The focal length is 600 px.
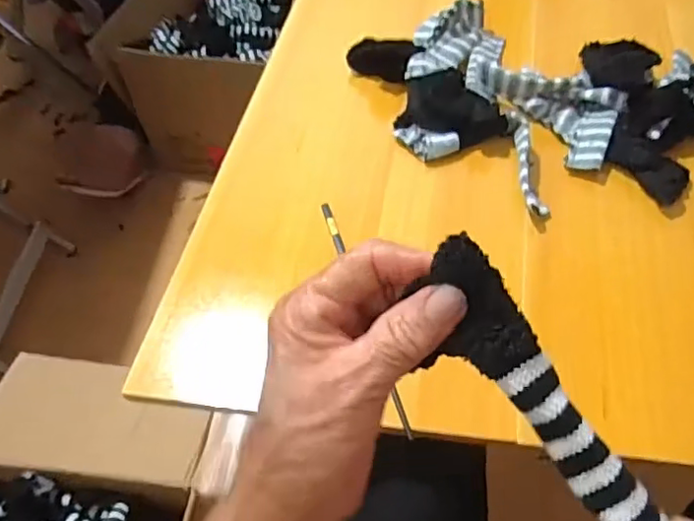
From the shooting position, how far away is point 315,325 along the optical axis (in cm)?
24.1

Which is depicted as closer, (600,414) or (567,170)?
(600,414)

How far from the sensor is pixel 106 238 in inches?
51.71

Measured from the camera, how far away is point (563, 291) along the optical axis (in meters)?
0.48

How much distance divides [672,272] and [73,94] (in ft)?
5.03

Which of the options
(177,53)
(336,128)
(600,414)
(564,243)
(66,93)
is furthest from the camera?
(66,93)

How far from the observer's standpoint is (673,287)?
479mm

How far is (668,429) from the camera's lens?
403mm

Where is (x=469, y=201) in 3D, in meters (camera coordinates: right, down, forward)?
(0.118, -0.056, 0.566)

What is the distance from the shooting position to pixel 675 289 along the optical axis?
0.48 meters

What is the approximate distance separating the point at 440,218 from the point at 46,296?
98.2cm

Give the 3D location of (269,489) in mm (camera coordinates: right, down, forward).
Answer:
(-28, 85, 223)

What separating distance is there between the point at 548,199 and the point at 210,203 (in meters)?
0.32

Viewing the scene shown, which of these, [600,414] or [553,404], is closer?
[553,404]

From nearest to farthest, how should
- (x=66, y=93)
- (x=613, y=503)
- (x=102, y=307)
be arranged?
(x=613, y=503), (x=102, y=307), (x=66, y=93)

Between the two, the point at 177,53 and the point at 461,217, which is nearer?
the point at 461,217

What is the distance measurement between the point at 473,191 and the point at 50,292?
99.7cm

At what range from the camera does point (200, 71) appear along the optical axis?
47.24 inches

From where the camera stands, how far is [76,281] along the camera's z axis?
4.253 feet

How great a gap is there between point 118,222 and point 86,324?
0.22 meters

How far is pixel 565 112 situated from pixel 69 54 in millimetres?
1472

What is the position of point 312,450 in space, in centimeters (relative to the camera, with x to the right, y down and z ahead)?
(-1.2, 7.0, 22.1)

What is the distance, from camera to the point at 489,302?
226 mm
